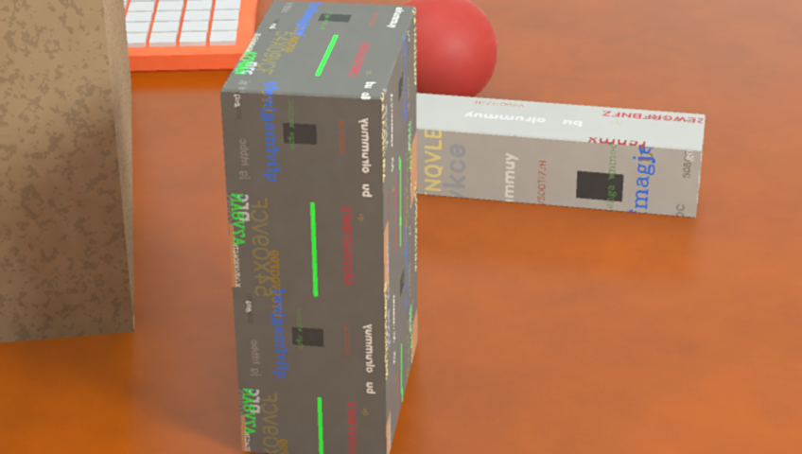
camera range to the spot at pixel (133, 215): 907 mm
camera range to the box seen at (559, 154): 897 mm
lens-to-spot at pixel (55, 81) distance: 739 mm
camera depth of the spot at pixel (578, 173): 900 mm
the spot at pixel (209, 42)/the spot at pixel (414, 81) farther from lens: The spot at pixel (209, 42)
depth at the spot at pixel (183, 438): 726 mm
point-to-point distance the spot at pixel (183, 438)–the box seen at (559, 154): 276 mm
